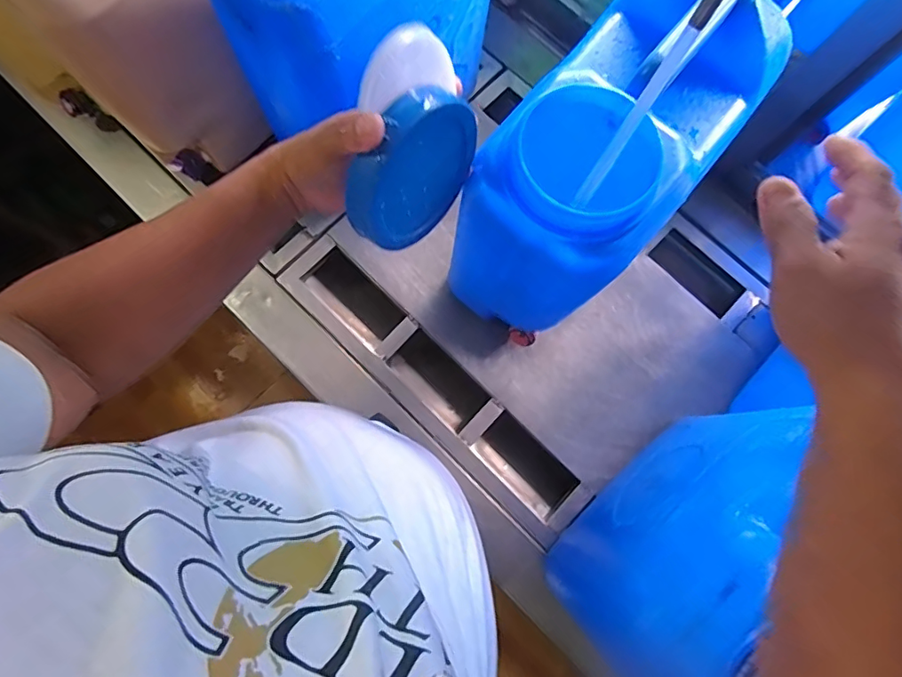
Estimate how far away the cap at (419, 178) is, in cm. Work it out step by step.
Opposite edges: (457, 96), (367, 239)
Actual span ≈ 12.7 cm
Apparent span = sqrt((457 - 367)^2 + (239 - 96)^2) = 169 px
Focal length ≈ 520 px
Depth = focal length * actual span / apparent span = 520 * 12.7 / 169 = 39.1 cm
